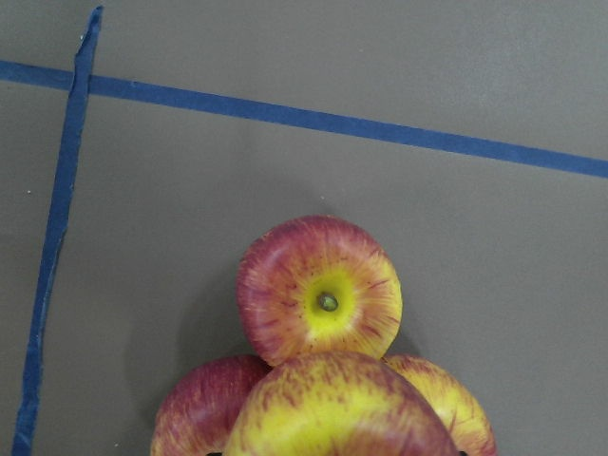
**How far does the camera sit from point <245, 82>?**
Somewhere near 22 cm.

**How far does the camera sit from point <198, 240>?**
Somewhere near 22 cm.

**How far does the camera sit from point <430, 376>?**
Somewhere near 18 cm.

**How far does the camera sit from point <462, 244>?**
Somewhere near 23 cm.

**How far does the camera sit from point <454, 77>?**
Somewhere near 23 cm.

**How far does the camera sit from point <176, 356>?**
Somewhere near 22 cm.

